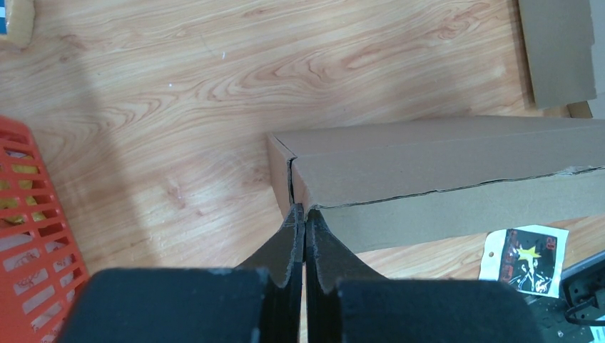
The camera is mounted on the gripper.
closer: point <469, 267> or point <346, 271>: point <346, 271>
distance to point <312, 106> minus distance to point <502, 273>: -5.8 cm
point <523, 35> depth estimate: 39.7 cm
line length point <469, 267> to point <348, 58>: 31.0 cm
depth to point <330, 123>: 35.9 cm
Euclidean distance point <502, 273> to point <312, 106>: 33.8 cm
